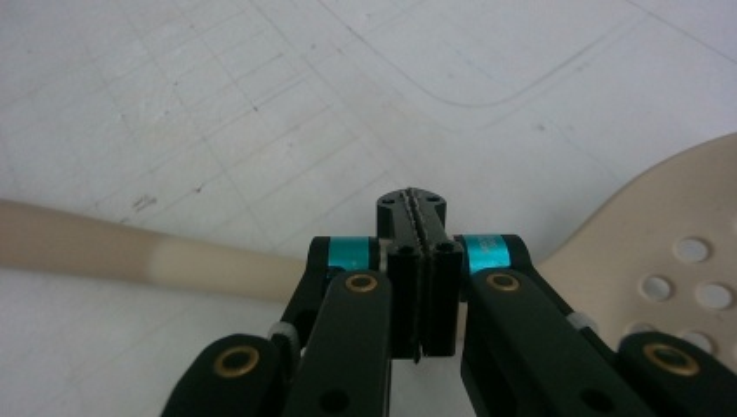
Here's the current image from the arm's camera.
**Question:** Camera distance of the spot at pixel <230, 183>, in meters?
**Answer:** 0.139m

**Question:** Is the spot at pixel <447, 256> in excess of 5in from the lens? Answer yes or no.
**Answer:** no

